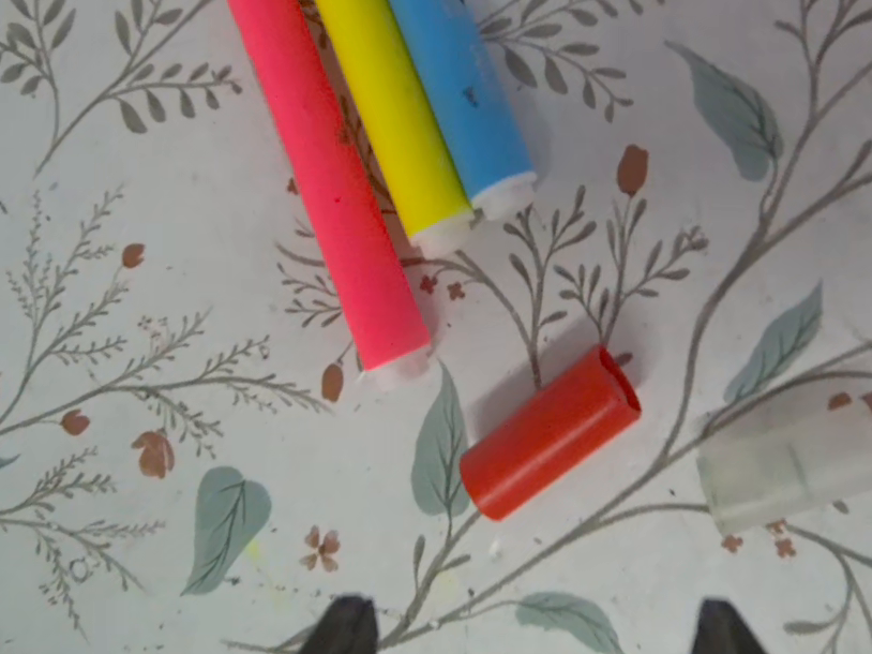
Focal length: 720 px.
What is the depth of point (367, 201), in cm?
15.8
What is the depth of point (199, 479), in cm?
17.9
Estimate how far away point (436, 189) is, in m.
0.15
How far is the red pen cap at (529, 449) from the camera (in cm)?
14.8
